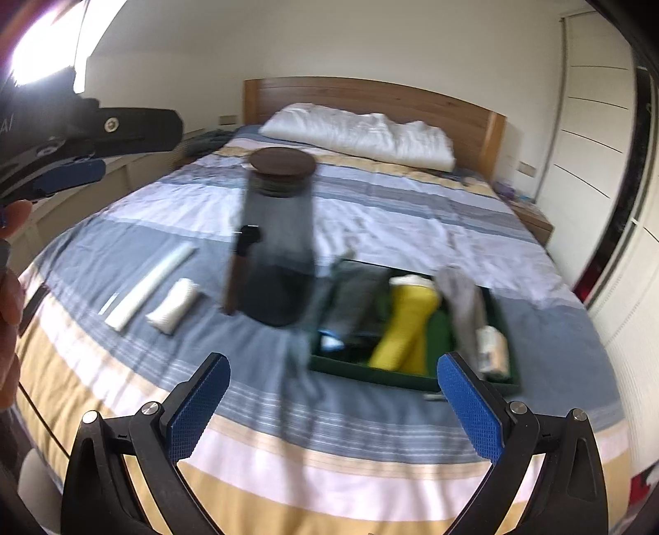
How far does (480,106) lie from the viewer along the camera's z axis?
1.24 metres

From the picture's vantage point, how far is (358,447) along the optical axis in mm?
254

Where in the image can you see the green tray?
[371,376]

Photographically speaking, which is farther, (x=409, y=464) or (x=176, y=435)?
(x=409, y=464)

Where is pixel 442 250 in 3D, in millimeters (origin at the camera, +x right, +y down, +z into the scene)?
(255, -82, 584)

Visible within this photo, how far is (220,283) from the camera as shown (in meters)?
0.43

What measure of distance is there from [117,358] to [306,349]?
305 mm

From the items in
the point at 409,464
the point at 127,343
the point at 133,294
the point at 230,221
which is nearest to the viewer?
the point at 409,464

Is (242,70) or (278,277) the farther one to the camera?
(242,70)

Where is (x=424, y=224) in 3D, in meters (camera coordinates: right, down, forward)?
(0.247, -0.169, 0.692)

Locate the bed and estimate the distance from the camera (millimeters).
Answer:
[371,215], 707 millimeters

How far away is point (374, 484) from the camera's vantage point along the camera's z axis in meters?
0.22

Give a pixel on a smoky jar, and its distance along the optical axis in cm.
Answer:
[279, 243], 30.7 cm

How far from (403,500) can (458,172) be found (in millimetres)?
1499

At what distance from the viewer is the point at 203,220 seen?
1.990 feet

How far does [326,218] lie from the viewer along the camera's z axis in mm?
655

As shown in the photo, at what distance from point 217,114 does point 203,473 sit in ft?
7.16

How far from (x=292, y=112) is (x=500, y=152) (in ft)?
4.70

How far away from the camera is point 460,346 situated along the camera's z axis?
1.191 ft

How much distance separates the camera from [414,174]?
1.12 m
